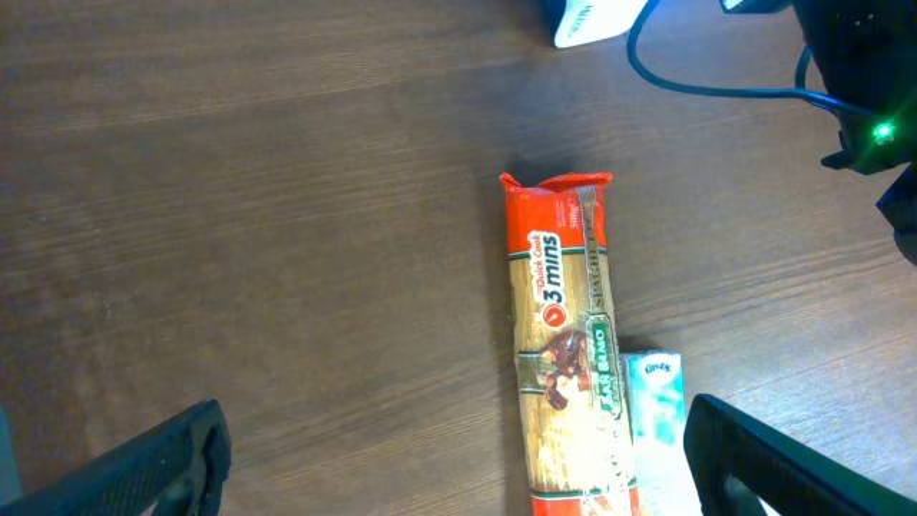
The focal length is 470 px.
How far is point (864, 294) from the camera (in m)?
0.459
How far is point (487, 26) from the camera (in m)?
0.423
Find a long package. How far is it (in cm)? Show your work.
Location: (568, 360)
Endpoints: (515, 349), (614, 340)
Span in pixels = sqrt((614 - 515)**2 + (349 - 340)**2) = 99 px
Physical span ~ 7.8 cm
Depth = focal length * physical span / span in pixels = 470 * 7.8 / 99 = 37.0 cm
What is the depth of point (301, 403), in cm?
34.7
